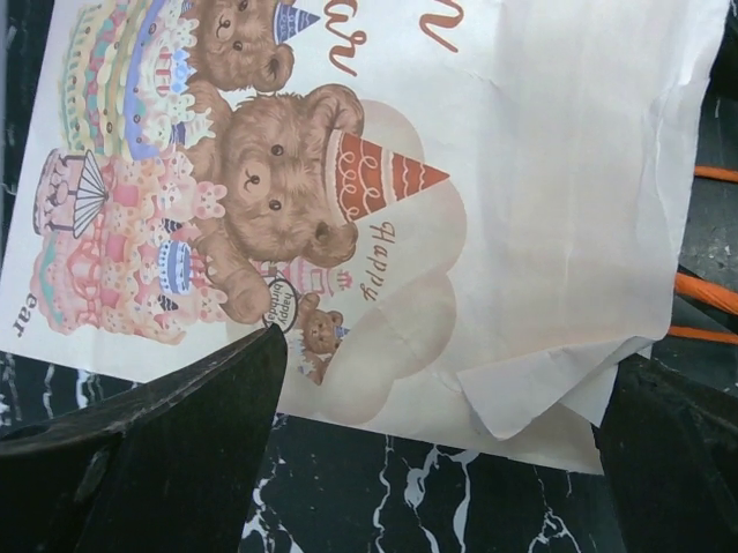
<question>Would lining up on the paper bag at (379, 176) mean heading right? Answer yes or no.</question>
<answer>No</answer>
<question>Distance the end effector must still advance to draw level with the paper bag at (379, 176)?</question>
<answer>The paper bag at (379, 176) lies ahead of the gripper tips, along the gripper axis, by 3.7cm.</answer>
